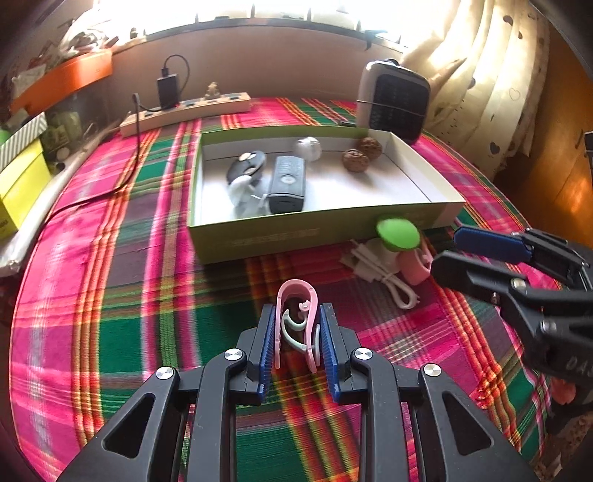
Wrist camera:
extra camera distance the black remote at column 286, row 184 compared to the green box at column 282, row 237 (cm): 2.6
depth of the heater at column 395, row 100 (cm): 25.7
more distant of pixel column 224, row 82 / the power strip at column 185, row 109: pixel column 224, row 82
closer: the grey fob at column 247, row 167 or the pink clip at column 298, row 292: pink clip
